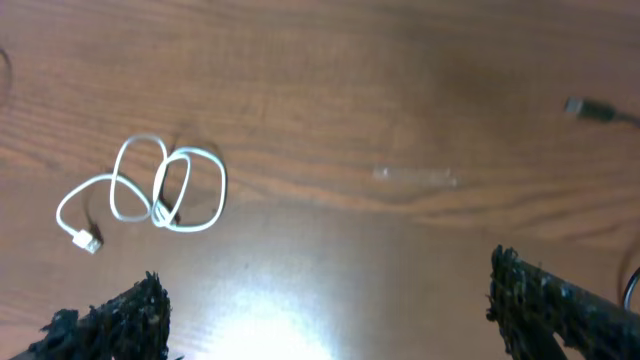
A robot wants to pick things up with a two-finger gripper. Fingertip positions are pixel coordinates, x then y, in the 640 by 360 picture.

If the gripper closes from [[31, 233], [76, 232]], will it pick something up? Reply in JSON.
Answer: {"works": false, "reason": "misses"}

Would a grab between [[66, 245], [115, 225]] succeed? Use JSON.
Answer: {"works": true}

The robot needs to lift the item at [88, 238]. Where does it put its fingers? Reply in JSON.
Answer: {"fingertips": [[81, 250], [104, 229]]}

